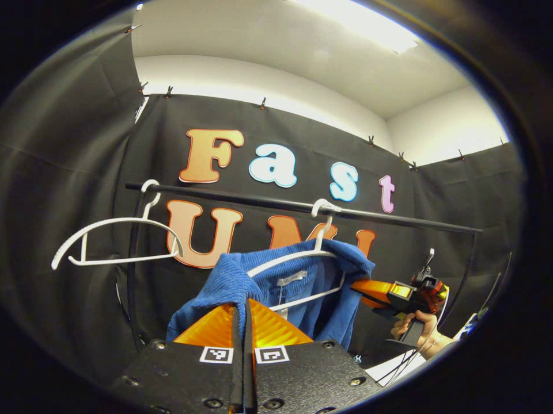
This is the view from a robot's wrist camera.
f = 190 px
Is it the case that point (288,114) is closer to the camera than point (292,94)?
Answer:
yes
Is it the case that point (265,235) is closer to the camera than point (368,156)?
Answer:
yes
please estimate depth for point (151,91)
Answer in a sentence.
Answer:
I'd say 70.0 cm.
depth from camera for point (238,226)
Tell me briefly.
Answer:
72.6 cm or so.
